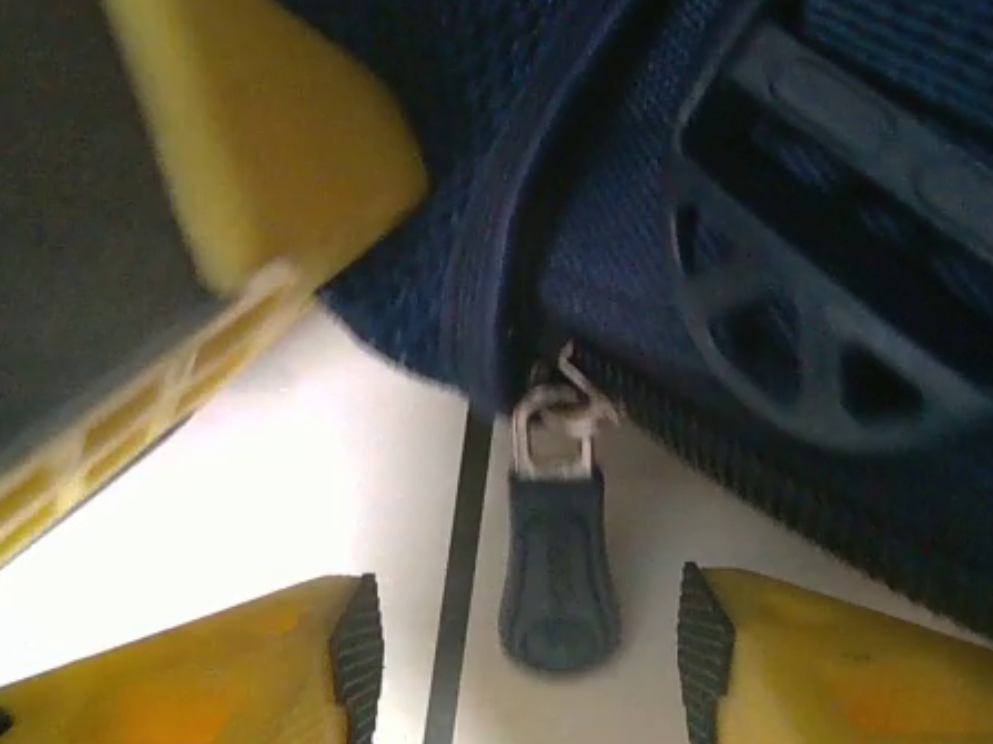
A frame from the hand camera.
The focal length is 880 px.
> Does a rightward nudge carry the plastic buckle at pixel (849,352) toward the centre or away from the centre of the image?
away from the centre
> A puck slides from the bag at pixel (805,65) horizontally toward the right border of the image. Will it go over the image's central vertical line?
no
